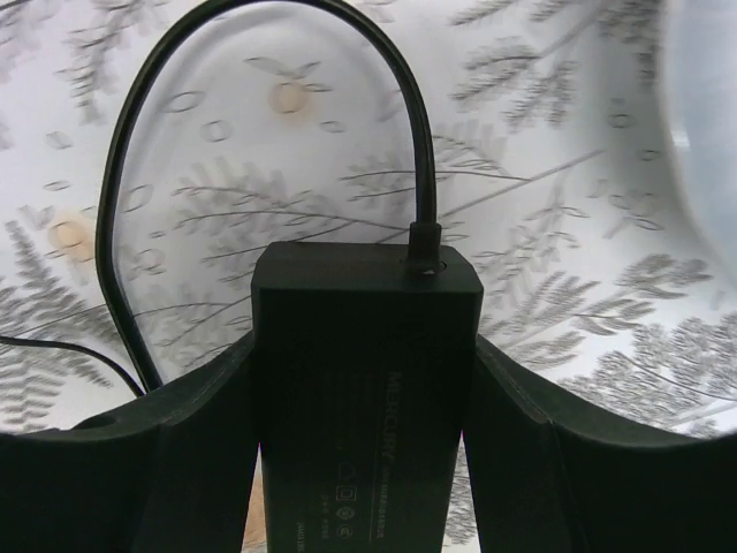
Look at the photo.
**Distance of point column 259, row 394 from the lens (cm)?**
Roughly 12.5 centimetres.

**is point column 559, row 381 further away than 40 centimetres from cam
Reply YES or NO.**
NO.

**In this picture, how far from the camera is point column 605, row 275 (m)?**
0.154 metres or so.

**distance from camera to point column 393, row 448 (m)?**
That's 0.129 metres.

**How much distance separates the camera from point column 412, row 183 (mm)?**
I'd estimate 136 millimetres.

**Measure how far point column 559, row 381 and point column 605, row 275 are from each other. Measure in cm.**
I get 4.4 centimetres.

